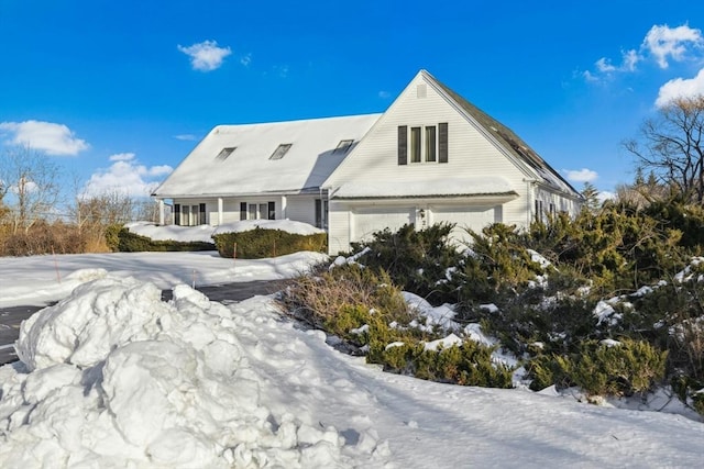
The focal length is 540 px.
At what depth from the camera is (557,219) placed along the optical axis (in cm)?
852

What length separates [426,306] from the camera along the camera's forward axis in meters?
7.32

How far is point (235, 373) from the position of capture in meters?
3.95

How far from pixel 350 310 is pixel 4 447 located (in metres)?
4.07

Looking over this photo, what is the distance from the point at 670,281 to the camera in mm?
6422

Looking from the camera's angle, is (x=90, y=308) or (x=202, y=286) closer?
(x=90, y=308)

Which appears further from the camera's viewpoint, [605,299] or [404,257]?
[404,257]

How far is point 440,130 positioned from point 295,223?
262 inches

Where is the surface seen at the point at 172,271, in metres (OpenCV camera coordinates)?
(-4.95, 1.03, 14.83)

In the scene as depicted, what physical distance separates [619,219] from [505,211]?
1095 centimetres

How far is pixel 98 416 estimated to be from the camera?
2.94 meters

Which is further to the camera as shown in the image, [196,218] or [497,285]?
[196,218]

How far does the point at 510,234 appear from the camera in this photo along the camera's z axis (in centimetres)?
831

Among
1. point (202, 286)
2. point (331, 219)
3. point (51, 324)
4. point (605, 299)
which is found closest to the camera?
point (51, 324)

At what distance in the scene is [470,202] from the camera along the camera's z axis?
19453 millimetres

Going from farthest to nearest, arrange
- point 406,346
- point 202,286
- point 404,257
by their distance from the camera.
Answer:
1. point 202,286
2. point 404,257
3. point 406,346

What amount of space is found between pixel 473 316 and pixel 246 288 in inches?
260

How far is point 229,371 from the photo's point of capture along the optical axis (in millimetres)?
3930

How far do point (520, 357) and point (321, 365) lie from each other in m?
2.25

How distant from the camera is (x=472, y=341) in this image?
5.52 metres

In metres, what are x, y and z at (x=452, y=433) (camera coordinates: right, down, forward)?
(0.68, 1.34, 3.64)

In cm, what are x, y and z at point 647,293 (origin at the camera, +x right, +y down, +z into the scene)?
(348, 70, 635)

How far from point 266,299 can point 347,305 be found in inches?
71.4
